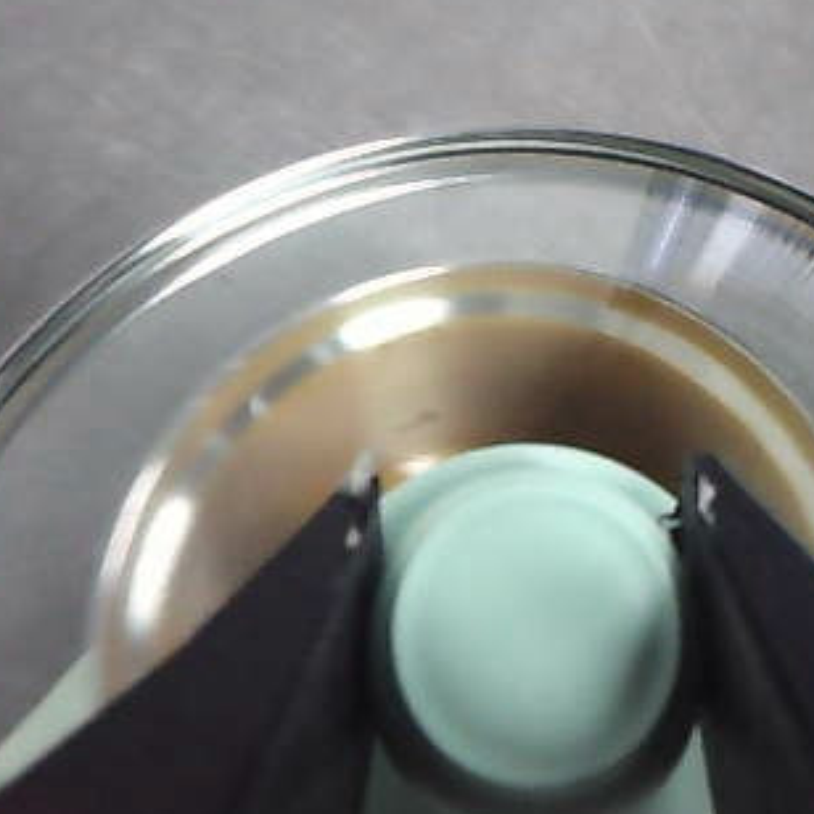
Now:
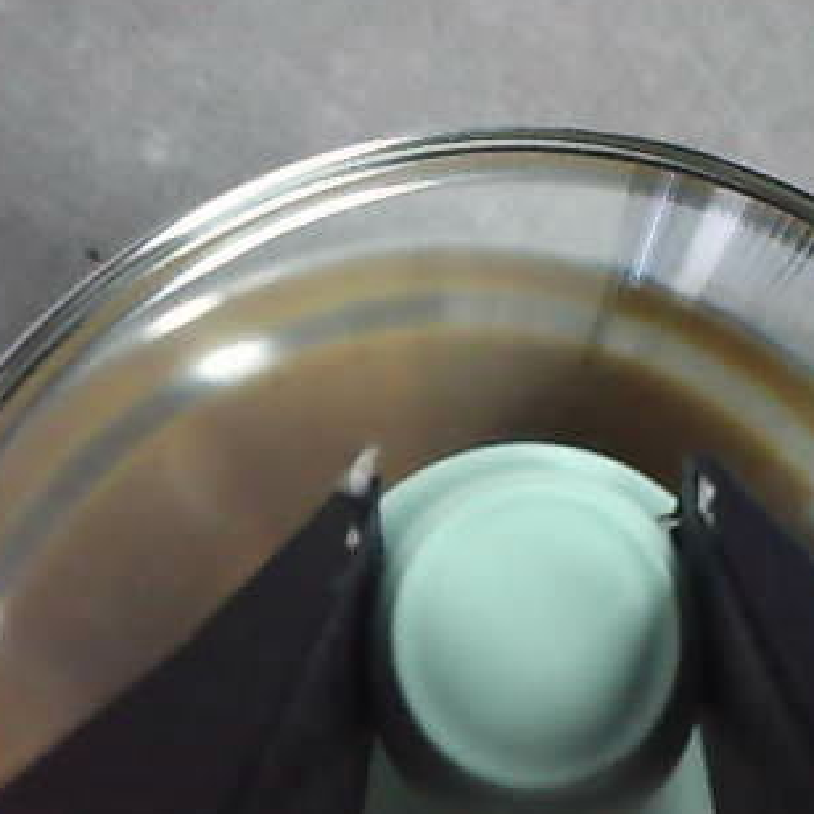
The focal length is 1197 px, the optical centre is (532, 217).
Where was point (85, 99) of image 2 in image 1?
[212, 145]
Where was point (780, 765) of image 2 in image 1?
on the gripper
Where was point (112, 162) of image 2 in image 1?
hidden
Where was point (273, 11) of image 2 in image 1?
[361, 79]
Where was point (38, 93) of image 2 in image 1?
[174, 140]
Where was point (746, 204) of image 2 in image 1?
moved
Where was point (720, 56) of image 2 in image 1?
[724, 124]
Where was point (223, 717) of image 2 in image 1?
on the gripper
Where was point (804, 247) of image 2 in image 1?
moved
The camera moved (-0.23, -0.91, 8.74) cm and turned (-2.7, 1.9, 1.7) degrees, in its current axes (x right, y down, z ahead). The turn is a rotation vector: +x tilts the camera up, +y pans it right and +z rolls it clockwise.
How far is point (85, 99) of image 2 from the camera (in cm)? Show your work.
Same point in image 1: (212, 145)
Lens distortion: small
Corrected for the turn = (212, 145) rotated by (2.7, -1.9, -1.7) degrees = (165, 97)
Disparity in x = 165 - 85 = 80 px
Pixels from centre = 165 - 532 = -367 px
Depth = (focal length × move right - pixels from centre × move ahead) / disparity = (1197 × (-0.23) - (-367) × 8.74) / 80 = (-275.31 - (-3207.58)) / 80 = 2932.27 / 80 = 36.7 cm
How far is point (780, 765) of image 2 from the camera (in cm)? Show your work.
Same point in image 1: it moves with the camera, so can't triangulate
Depth by eye ≈ 8.4 cm
